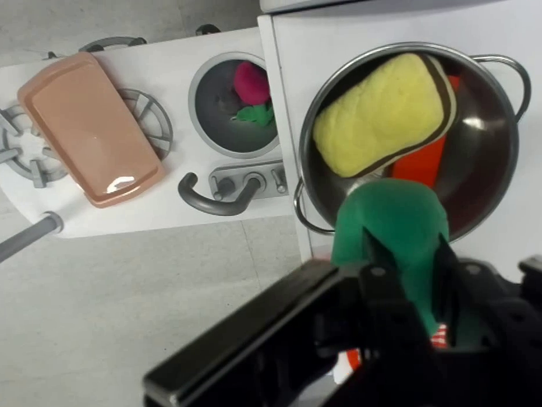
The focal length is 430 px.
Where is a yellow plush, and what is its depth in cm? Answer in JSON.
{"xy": [393, 114], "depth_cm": 22.6}
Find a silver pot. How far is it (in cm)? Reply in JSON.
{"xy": [481, 149], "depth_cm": 24.7}
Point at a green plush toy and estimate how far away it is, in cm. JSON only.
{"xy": [393, 206], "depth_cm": 15.8}
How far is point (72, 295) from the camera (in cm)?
133.3
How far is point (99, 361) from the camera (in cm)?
143.2
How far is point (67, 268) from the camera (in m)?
1.298
